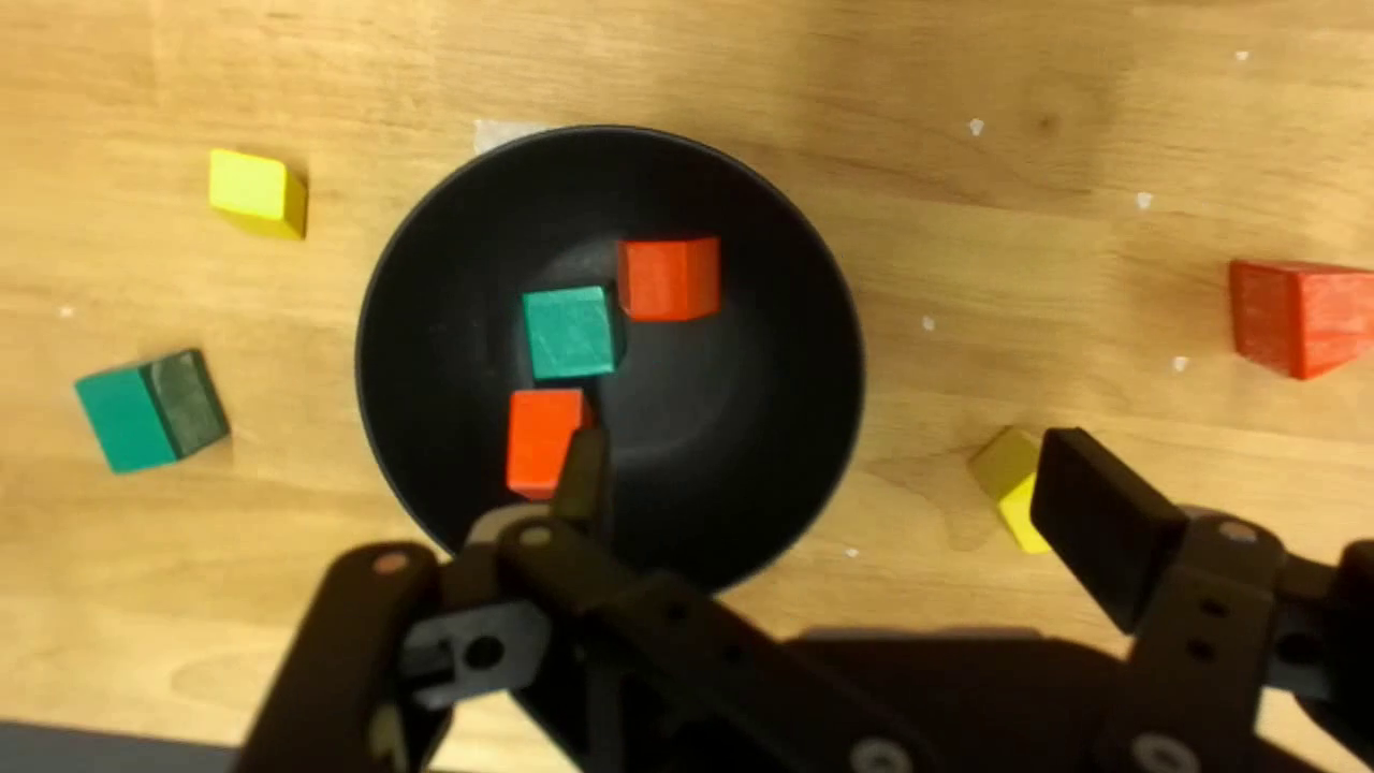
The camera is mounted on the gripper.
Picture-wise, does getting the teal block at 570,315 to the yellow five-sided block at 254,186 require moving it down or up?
up
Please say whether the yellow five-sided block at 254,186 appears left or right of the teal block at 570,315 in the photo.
left
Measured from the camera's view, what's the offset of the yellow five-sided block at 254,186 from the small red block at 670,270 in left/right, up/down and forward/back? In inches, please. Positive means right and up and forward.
(-6.1, +1.3, +0.7)
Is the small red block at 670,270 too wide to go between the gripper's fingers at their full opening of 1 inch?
yes
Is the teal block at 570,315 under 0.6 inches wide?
no
